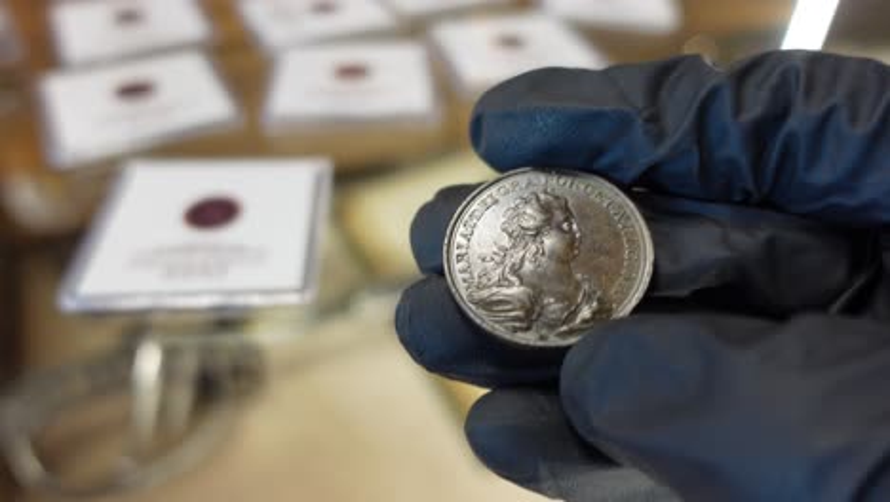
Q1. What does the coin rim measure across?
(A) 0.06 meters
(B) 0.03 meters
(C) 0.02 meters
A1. (B) 0.03 meters

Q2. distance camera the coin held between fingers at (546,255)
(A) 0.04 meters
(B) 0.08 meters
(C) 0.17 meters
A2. (C) 0.17 meters

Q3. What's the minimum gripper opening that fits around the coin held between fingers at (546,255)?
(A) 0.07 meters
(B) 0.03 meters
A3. (B) 0.03 meters

